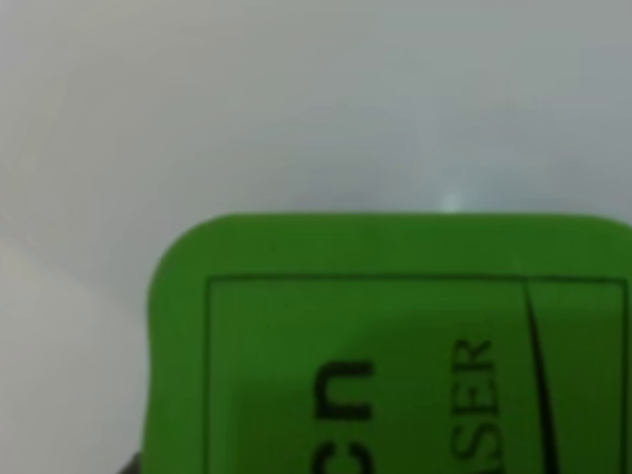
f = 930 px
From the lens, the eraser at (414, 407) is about 9.5 cm away.
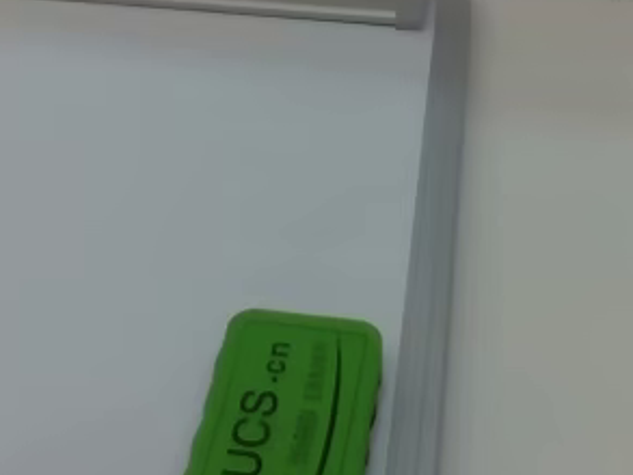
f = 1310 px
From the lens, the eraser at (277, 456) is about 44.8 cm away.
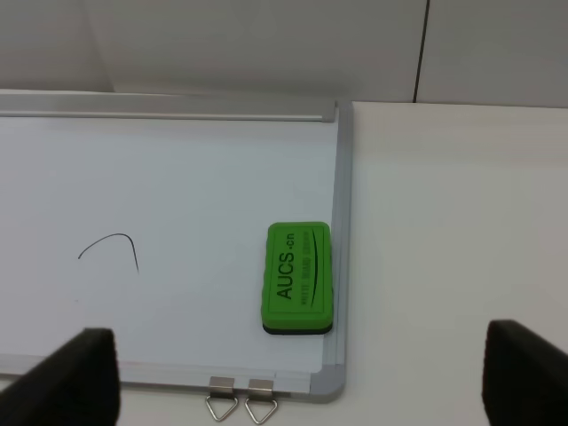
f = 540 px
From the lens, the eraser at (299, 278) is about 46.6 cm away.
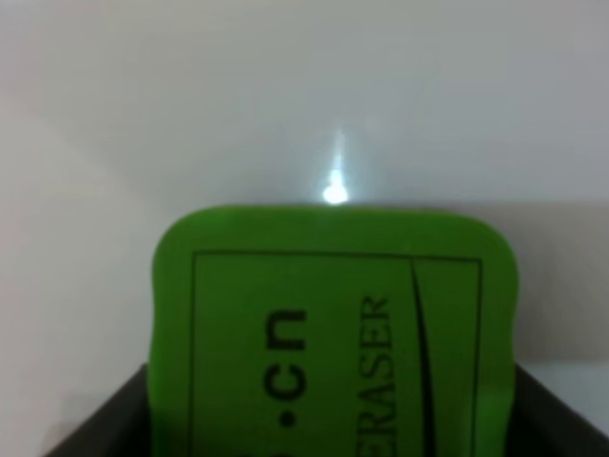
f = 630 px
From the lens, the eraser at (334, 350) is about 9.5 cm away.
